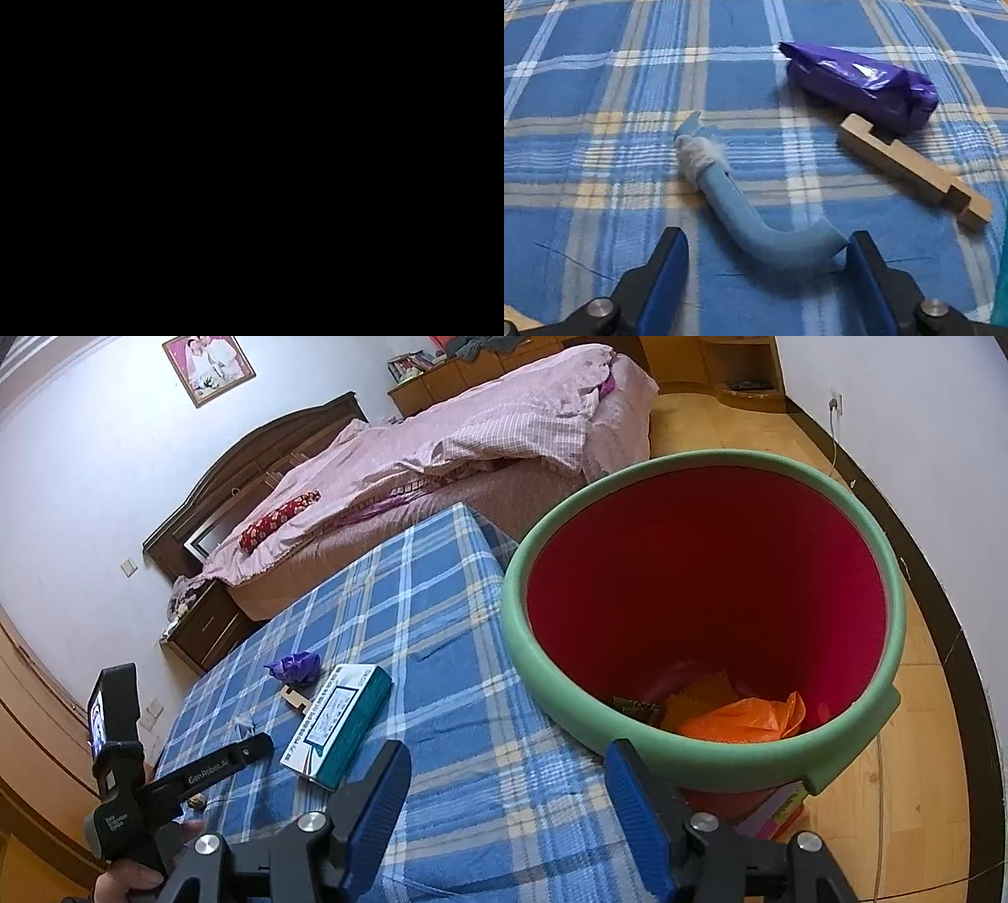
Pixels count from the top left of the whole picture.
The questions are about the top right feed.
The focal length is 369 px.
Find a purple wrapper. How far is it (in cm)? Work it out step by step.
Position in the image: (864, 86)
Opposite edges: (842, 108), (866, 56)
Size in pixels = √((866 - 842)² + (108 - 56)²) = 57 px
True size ≈ 2.6 cm
Distance from the camera = focal length × true size / size in pixels = 369 × 2.6 / 57 = 16.8 cm
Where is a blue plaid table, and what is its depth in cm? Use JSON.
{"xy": [546, 83], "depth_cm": 17.3}
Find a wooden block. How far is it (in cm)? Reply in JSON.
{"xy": [914, 170], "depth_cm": 14.1}
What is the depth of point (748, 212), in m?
0.124
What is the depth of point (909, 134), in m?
0.166
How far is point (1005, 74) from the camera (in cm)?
20.4
